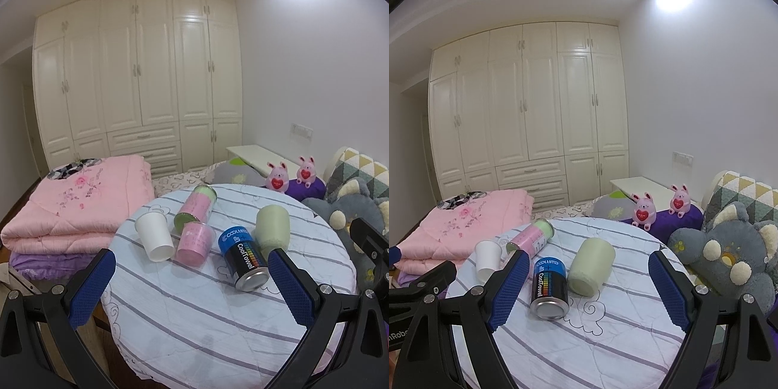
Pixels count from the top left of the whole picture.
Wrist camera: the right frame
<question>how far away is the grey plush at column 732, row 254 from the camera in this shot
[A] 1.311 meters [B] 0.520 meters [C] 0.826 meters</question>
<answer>B</answer>
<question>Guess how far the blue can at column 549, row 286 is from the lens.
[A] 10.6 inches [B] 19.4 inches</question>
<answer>A</answer>
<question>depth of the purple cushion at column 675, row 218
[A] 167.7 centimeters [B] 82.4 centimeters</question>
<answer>B</answer>
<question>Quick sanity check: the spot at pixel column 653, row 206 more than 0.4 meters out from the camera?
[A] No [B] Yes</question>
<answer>B</answer>
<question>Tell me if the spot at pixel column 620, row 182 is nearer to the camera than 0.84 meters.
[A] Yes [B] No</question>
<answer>B</answer>
